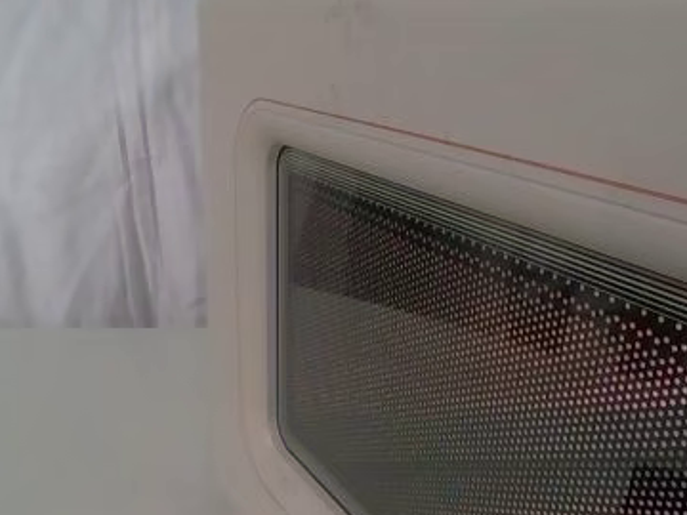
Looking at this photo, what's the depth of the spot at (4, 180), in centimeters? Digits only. 65.4
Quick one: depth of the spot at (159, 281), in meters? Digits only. 0.692
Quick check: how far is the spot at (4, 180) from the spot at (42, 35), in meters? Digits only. 0.125
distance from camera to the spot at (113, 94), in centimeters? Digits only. 64.5
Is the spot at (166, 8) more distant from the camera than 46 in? No.
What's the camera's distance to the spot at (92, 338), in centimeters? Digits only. 61.0
